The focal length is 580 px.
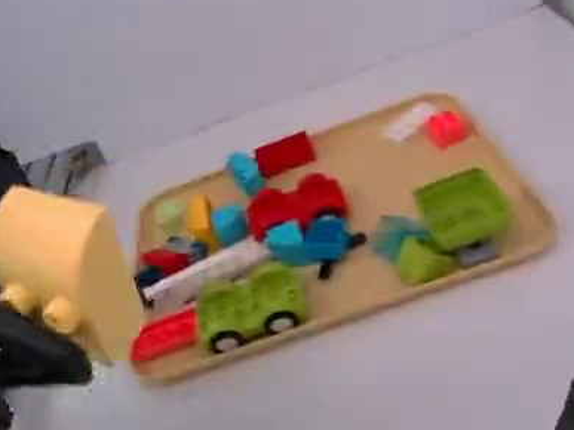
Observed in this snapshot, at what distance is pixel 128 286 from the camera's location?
16.9 centimetres

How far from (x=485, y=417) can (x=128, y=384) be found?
0.960 feet

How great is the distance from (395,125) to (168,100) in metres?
0.308

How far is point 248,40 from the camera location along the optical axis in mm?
731

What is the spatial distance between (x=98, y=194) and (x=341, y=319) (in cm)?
41.7

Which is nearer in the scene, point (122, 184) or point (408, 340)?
point (408, 340)

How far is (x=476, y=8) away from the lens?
2.440 feet

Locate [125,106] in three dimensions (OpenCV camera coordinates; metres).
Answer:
(-0.214, -0.144, 0.764)

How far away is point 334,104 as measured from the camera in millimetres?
737

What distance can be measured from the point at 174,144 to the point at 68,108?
14.3cm

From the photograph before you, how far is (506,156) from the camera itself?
562 millimetres

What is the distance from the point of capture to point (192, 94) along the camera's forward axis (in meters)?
0.766

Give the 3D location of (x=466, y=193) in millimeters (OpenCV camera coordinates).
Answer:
(150, -18, 489)

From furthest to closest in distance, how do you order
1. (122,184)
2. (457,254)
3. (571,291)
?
(122,184)
(457,254)
(571,291)

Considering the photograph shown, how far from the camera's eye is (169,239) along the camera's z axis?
0.609 m

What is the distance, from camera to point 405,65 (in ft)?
2.459

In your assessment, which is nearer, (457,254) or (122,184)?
(457,254)
